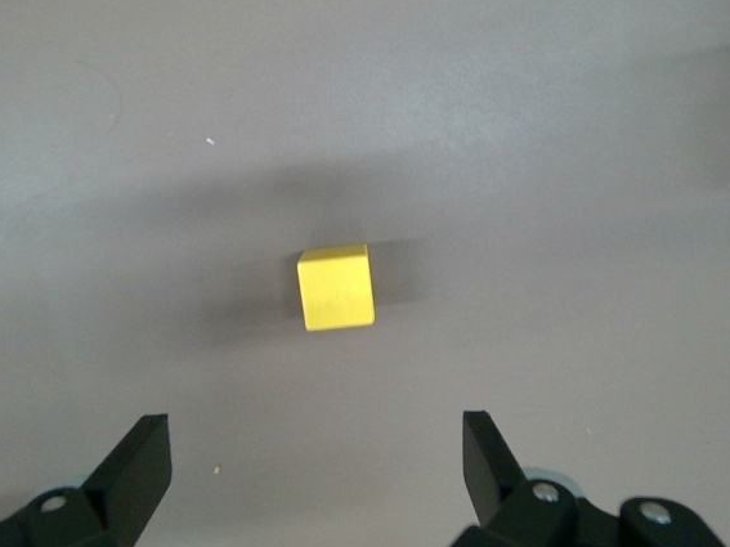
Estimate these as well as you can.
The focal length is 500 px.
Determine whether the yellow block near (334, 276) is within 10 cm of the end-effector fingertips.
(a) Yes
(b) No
(b)
